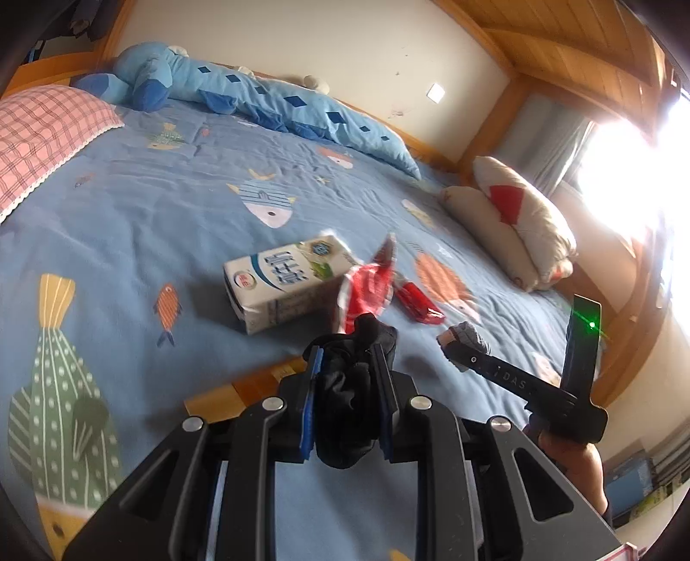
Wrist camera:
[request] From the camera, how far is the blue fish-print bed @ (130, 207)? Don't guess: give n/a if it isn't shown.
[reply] roughly 23.0 centimetres
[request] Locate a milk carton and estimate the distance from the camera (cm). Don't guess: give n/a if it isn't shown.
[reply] (285, 285), 20.3 centimetres
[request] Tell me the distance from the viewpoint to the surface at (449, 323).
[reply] roughly 35.9 centimetres
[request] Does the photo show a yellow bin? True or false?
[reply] false
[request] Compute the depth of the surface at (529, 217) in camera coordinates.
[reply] roughly 72.7 centimetres
